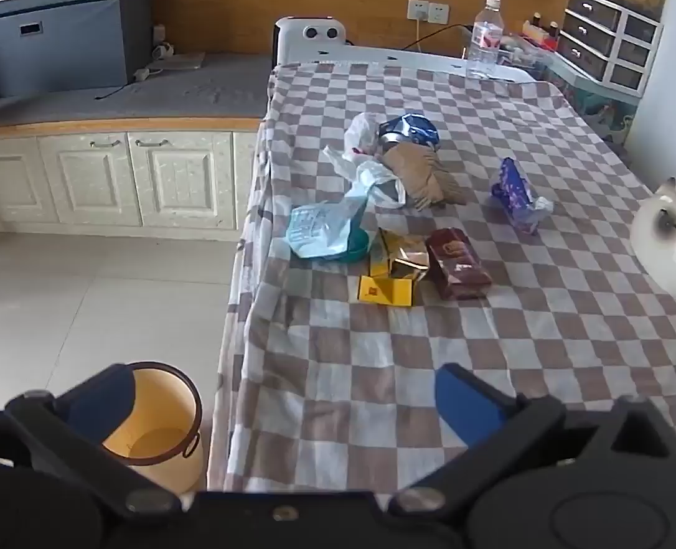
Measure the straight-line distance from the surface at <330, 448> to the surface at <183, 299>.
About 115.3cm, straight-line.
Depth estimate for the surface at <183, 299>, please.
The depth is 137.8cm.
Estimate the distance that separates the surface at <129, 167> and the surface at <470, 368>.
130.5cm or so.
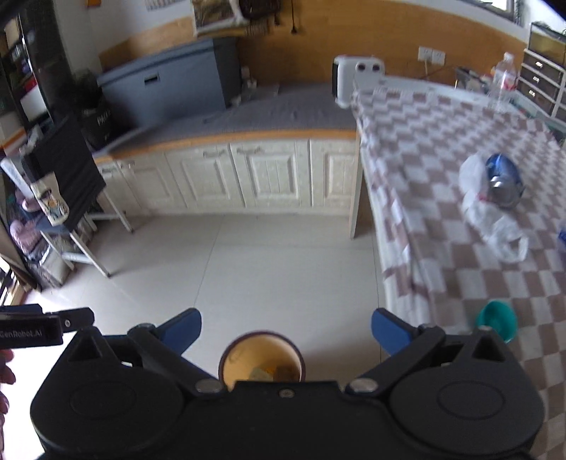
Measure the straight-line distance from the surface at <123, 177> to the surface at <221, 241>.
About 68.0cm, straight-line.
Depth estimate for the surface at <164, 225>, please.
The depth is 139.2cm.
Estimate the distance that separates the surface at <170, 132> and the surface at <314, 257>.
87.6cm or so.
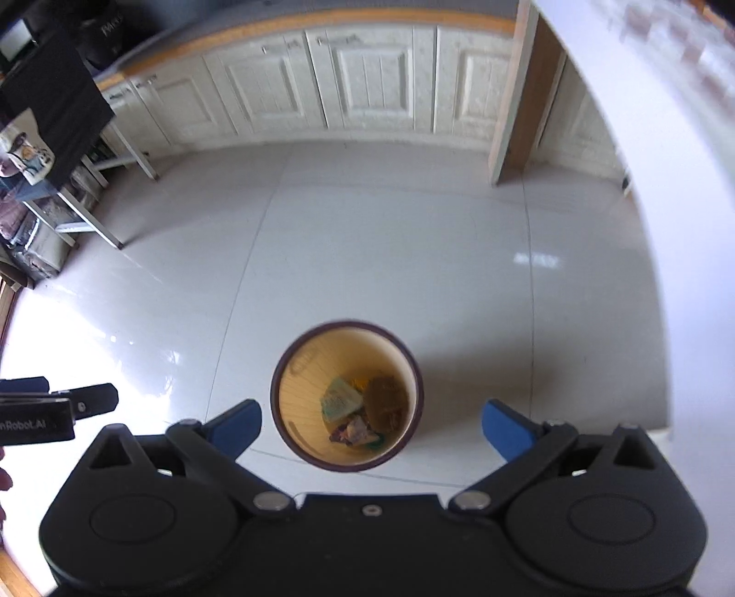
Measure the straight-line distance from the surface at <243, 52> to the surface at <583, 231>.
About 110.9cm, straight-line.
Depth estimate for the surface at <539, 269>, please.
The depth is 81.5cm.
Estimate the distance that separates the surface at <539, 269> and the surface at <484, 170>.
36.6cm or so.
